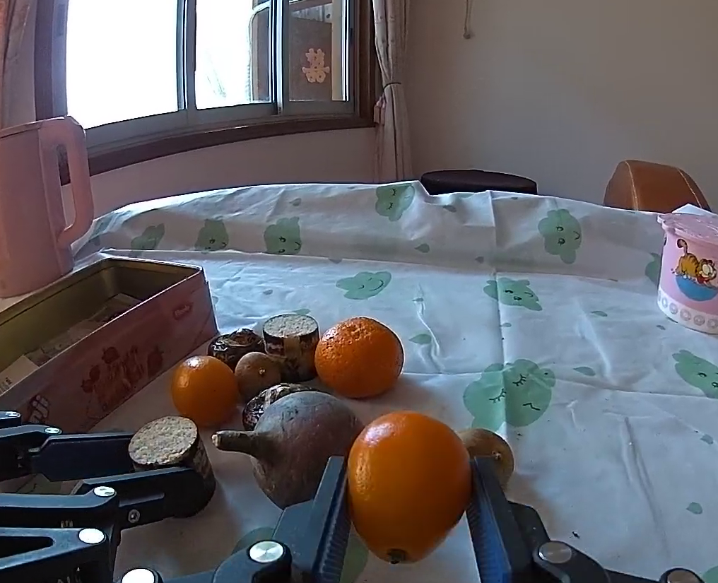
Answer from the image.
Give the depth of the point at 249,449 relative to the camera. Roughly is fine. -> Approx. 14cm.
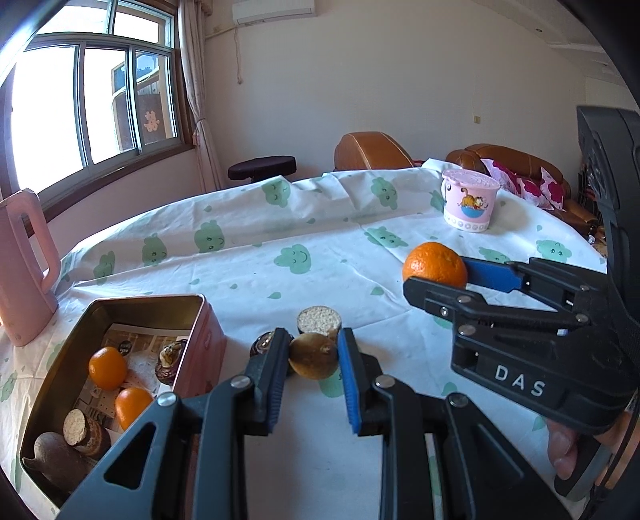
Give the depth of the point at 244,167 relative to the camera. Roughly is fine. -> Approx. 187cm.
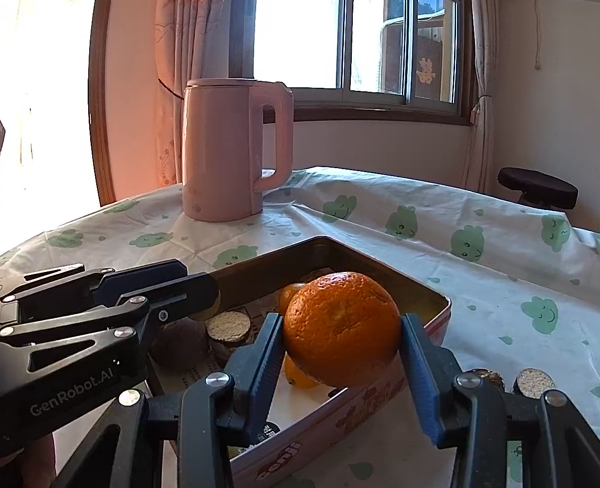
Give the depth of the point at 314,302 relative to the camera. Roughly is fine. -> Approx. 11cm.
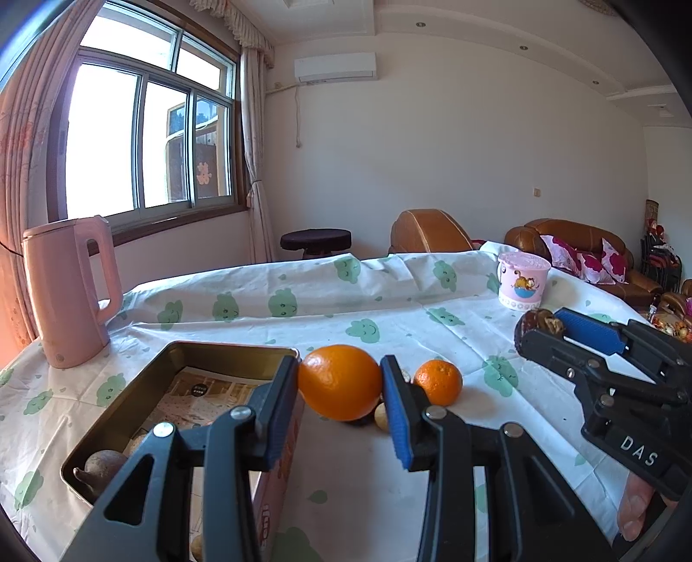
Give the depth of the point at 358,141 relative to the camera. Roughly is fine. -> Approx. 217cm.
